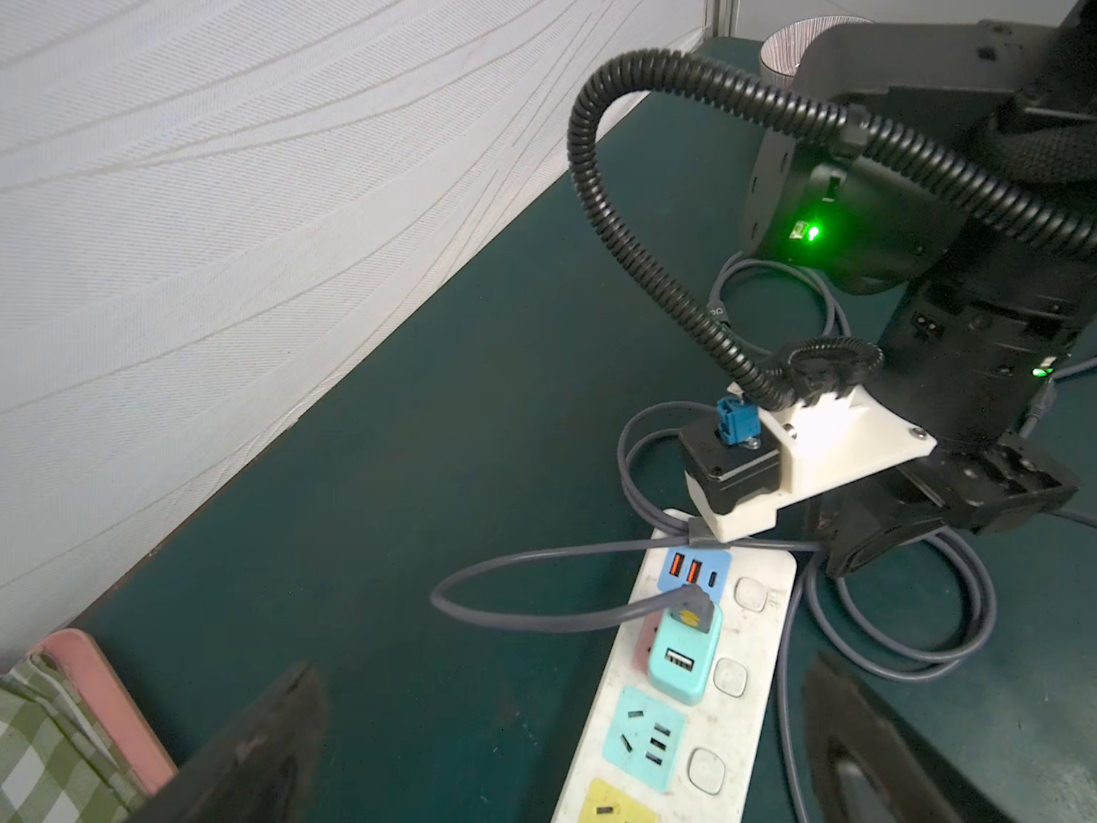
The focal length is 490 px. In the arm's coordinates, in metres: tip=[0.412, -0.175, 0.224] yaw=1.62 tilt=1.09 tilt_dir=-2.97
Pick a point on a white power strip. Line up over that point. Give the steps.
White power strip: at (697, 811)
Going straight down, the gripper lands at: (624, 744)
Gap right in the image ≈ 0.031 m
Gap up in the image ≈ -0.026 m
Image right, in the arm's axes = (cos(yaw), sin(yaw)) = (cos(1.62), sin(1.62)) = (-0.049, 0.999)
Image up, in the arm's axes = (-sin(yaw), cos(yaw)) = (-0.999, -0.049)
Move = gap right * image right + gap up * image up = 0.031 * (-0.049, 0.999) + (-0.026) * (-0.999, -0.049) = (0.024, 0.032) m
New position = tip + move = (0.412, -0.175) + (0.024, 0.032) = (0.436, -0.143) m
Distance to move = sqrt(0.024^2 + 0.032^2) = 0.040 m
Already lined up (within 0.02 m)? 0.040 >= 0.02, so no
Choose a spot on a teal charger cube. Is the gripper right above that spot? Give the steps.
Teal charger cube: at (682, 652)
Going straight down, the gripper lands at: (624, 744)
Gap right in the image ≈ 0.034 m
Gap up in the image ≈ 0.034 m
Image right, in the arm's axes = (cos(yaw), sin(yaw)) = (cos(1.62), sin(1.62)) = (-0.049, 0.999)
Image up, in the arm's axes = (-sin(yaw), cos(yaw)) = (-0.999, -0.049)
Move = gap right * image right + gap up * image up = 0.034 * (-0.049, 0.999) + 0.034 * (-0.999, -0.049) = (-0.036, 0.032) m
New position = tip + move = (0.412, -0.175) + (-0.036, 0.032) = (0.376, -0.143) m
Distance to move = sqrt((-0.036)^2 + 0.032^2) = 0.048 m
Lined up (within 0.02 m)? 0.048 >= 0.02, so no
